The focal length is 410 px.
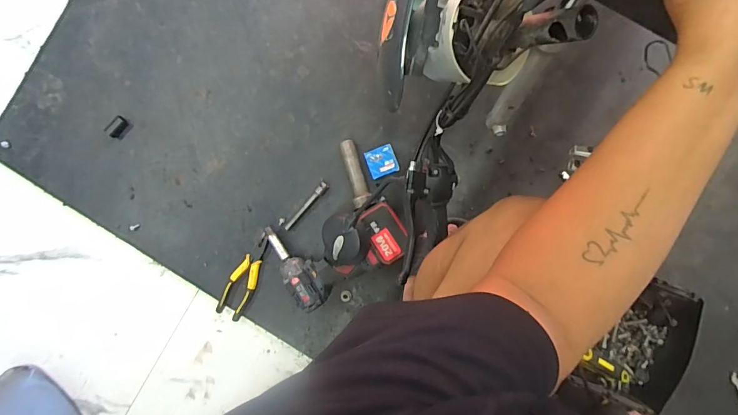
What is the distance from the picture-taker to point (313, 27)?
3.050 ft

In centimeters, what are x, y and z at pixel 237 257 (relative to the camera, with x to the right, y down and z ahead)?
(-28.2, 10.9, 89.0)

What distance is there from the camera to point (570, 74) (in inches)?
35.06

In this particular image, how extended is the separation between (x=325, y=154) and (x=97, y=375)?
0.698 m

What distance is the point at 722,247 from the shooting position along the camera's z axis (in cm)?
83.5

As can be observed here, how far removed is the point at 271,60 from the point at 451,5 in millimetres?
593

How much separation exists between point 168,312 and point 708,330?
44.51 inches

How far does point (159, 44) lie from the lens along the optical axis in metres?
0.967

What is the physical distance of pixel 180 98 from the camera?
95.6 cm

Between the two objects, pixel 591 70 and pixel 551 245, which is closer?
pixel 551 245

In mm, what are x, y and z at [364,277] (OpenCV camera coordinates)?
(-10, 146, 865)

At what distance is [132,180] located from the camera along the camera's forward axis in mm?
928

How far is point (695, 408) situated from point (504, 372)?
0.857 m

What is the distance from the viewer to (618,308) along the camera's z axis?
0.319 meters

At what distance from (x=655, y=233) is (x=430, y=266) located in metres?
0.265

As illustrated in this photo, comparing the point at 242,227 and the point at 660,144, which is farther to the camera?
the point at 242,227

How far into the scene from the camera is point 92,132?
954 millimetres

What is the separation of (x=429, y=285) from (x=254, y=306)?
0.512 meters

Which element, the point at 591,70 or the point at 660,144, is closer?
the point at 660,144

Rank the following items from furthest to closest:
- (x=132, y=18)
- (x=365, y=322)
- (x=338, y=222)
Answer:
(x=132, y=18), (x=338, y=222), (x=365, y=322)

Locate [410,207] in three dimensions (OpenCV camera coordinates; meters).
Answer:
(0.062, 0.000, 0.613)

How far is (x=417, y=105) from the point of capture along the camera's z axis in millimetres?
870

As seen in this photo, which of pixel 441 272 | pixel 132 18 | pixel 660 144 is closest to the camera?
pixel 660 144
